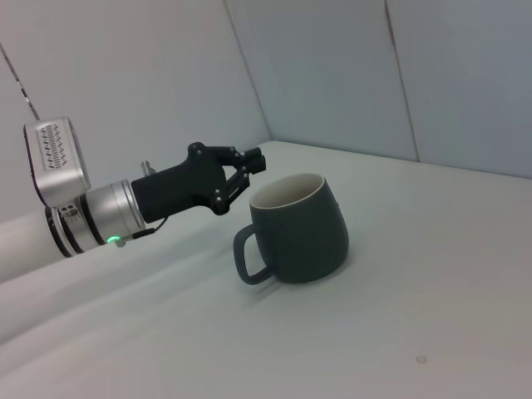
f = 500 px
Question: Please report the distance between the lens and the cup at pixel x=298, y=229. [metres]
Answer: Approximately 0.477 m.

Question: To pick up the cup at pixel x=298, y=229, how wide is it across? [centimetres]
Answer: Best guess: 11.4 cm.

